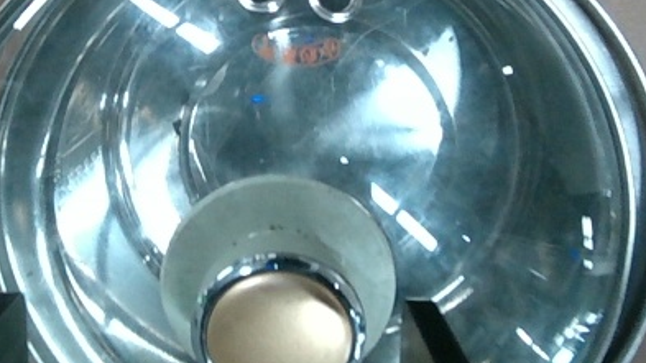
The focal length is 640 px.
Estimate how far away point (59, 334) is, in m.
0.247
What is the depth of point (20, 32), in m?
0.211
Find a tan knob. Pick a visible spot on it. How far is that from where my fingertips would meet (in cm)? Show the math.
Where the fingertips would meet: at (215, 333), depth ≈ 16.4 cm
Tan knob: at (280, 332), depth ≈ 15.8 cm
Forward = object depth - fingertip depth = 15.8 - 16.4 = -0.6 cm
Right of the fingertips ≈ 1.7 cm
Down from the fingertips ≈ -0.2 cm
Total distance = √(forward² + right² + down²) = √((-0.6)² + 1.7² + (-0.2)²) = 1.8 cm
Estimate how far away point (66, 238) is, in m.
0.252
